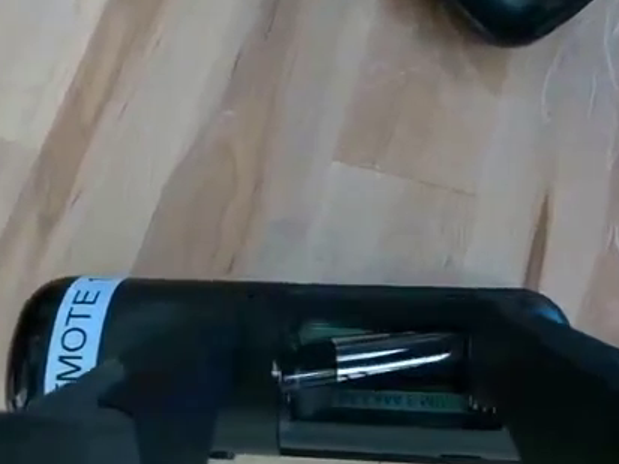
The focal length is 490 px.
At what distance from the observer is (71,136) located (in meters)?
0.151

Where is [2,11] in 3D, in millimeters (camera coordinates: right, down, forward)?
(-104, -75, 165)

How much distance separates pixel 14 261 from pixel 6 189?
0.023 m

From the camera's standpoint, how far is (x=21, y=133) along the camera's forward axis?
15.3 cm

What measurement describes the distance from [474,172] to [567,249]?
32mm

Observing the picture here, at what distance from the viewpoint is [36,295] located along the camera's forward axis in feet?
0.408

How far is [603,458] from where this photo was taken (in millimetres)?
65

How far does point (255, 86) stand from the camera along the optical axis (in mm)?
149

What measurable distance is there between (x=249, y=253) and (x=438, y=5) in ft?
0.315

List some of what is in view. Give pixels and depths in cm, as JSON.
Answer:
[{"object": "battery", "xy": [366, 364], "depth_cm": 10.6}]

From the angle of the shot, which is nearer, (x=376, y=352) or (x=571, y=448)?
(x=571, y=448)

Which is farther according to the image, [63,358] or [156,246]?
[156,246]

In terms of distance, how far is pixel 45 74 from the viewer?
6.21 inches

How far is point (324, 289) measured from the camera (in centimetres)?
11.5

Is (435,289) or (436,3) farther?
(436,3)

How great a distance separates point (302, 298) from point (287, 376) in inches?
0.70

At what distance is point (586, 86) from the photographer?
13.9cm

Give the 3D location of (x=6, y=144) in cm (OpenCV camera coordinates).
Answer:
(-9.4, -2.7, 15.3)
